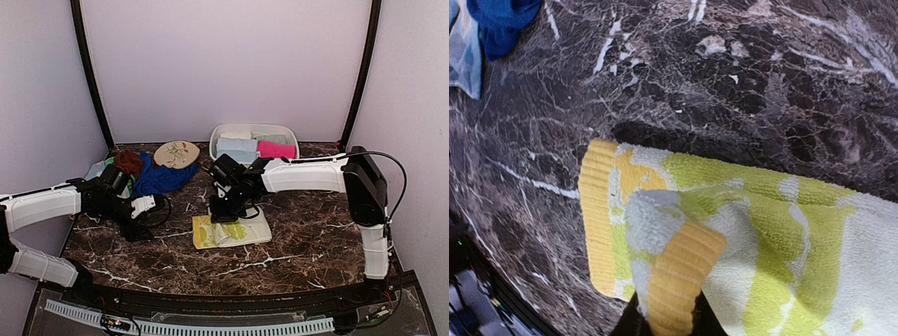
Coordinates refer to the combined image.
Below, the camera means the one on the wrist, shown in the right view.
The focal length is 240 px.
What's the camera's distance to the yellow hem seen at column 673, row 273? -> Around 6.1 cm.
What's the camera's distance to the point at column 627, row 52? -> Around 13.7 cm.
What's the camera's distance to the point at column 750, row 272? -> Around 10.1 cm.
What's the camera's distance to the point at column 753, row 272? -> Around 10.1 cm.
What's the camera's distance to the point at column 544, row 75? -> Around 16.9 cm.
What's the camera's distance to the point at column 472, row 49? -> Around 20.3 cm.
